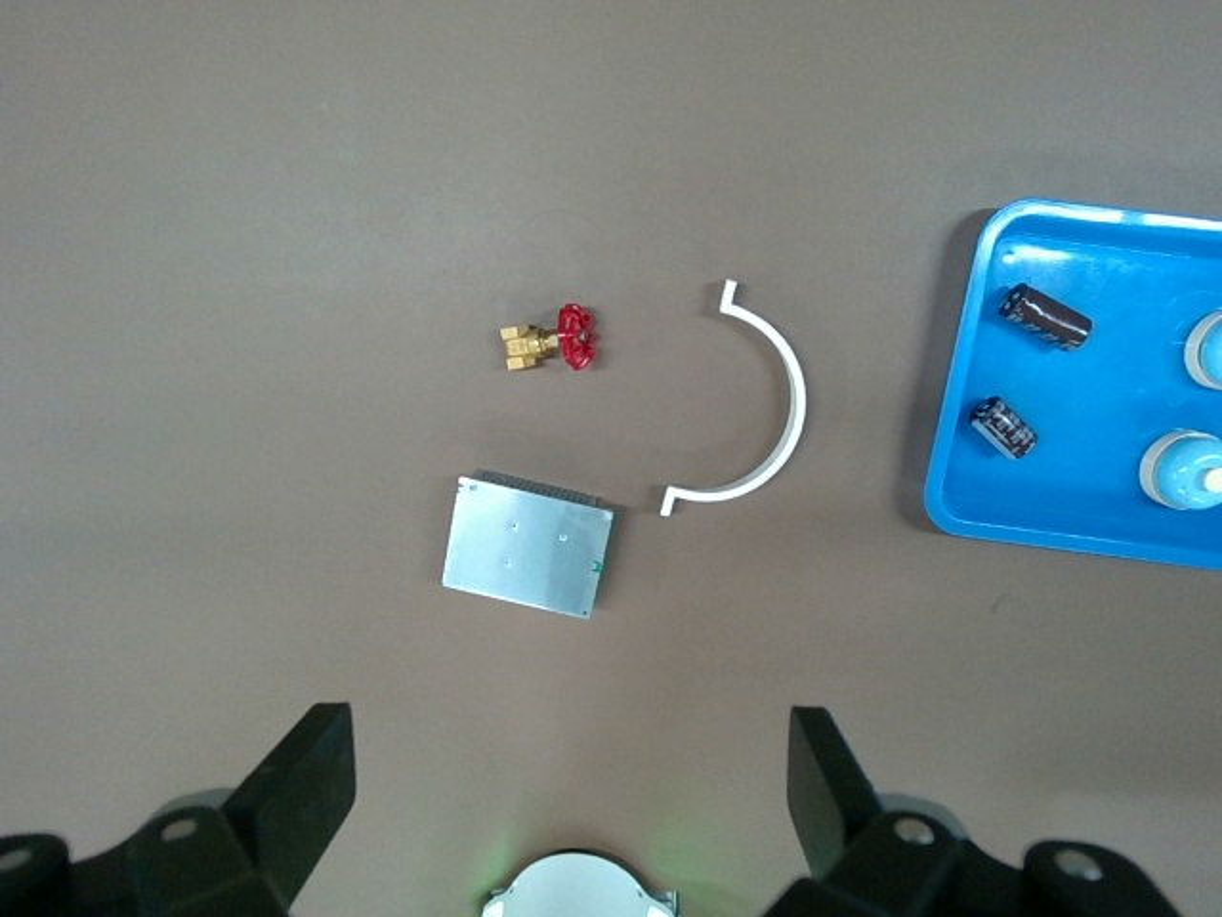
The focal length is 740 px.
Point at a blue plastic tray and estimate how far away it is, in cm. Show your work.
Pixel: (1138, 272)
Opposite edges: (1070, 549), (1111, 210)
Size in the image = √((1111 − 1070)² + (549 − 210)²) = 341 px
Actual size ≈ 26.4 cm
Distance from the camera = focal length × actual size / size in the image = 740 × 26.4 / 341 = 57.3 cm
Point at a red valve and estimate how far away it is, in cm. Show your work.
Pixel: (575, 325)
Opposite edges: (575, 304), (575, 369)
Size in the image = 369 − 304 = 65 px
Actual size ≈ 5.0 cm
Distance from the camera = focal length × actual size / size in the image = 740 × 5.0 / 65 = 56.9 cm
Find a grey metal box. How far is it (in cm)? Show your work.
Pixel: (527, 543)
Opposite edges: (451, 525), (603, 559)
Size in the image = √((603 − 451)² + (559 − 525)²) = 156 px
Actual size ≈ 13.0 cm
Distance from the camera = focal length × actual size / size in the image = 740 × 13.0 / 156 = 61.7 cm
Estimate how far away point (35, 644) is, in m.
0.704
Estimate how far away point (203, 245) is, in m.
0.615
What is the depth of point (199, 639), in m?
0.694
